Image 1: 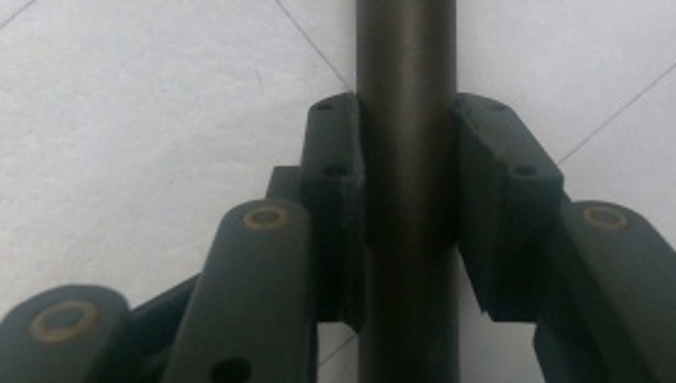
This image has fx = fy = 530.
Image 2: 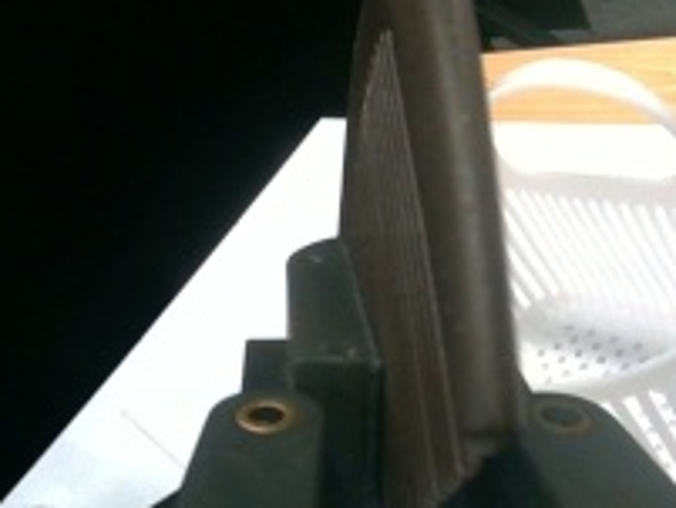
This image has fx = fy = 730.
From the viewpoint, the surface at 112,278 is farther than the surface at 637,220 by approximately 970 mm.
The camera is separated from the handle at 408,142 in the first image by 89 mm.
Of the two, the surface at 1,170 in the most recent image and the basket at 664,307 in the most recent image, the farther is the surface at 1,170 in the most recent image.
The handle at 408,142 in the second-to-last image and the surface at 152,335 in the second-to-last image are 49 mm apart.
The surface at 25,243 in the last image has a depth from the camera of 1138 mm.
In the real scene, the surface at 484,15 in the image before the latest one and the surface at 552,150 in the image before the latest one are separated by 31 mm, point to point.
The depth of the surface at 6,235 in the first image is 111 mm.
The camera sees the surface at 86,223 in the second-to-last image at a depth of 110 mm.
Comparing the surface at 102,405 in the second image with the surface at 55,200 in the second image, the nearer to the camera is the surface at 102,405 in the second image.
